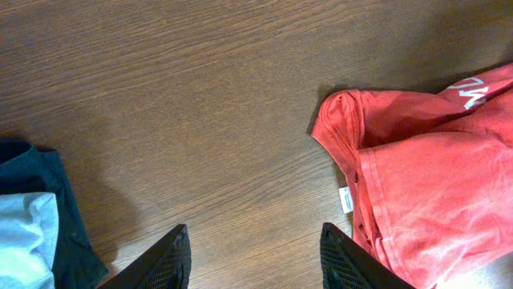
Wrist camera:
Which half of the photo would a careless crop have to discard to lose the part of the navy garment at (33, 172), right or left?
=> Left
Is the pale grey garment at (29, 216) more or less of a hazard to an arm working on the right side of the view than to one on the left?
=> Less
